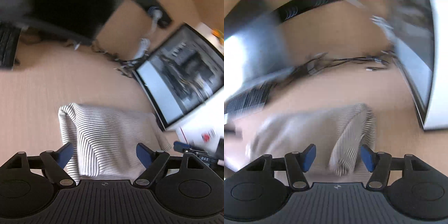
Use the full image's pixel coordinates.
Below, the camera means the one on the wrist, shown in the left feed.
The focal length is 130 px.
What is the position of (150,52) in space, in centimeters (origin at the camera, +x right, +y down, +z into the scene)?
(19.5, -29.1, 58.0)

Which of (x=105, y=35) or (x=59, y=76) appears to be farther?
(x=105, y=35)

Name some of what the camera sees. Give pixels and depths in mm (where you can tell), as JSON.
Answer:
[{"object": "dark monitor", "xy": [69, 15], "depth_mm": 211}, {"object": "wooden worktop", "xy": [9, 106], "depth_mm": 168}, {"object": "striped sweater", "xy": [103, 138]}]

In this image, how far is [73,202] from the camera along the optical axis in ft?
0.15

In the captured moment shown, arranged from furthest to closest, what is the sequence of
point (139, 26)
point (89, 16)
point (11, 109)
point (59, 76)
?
point (139, 26) → point (59, 76) → point (89, 16) → point (11, 109)

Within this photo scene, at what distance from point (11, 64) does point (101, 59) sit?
0.37 m

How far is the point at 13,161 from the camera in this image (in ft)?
0.22

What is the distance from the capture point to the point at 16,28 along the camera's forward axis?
0.20m

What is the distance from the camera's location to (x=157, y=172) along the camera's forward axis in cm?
6.9

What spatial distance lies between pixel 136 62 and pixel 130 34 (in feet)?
0.55

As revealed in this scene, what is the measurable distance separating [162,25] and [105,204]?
689 mm

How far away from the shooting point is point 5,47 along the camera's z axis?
6.86 inches

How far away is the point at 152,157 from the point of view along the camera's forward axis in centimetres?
10.3

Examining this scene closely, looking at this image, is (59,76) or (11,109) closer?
(11,109)

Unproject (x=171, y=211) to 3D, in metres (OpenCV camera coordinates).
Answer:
(0.026, 0.041, 0.038)

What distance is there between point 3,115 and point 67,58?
0.865 ft

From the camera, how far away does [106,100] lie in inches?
14.45

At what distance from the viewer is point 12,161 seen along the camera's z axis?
6.7cm
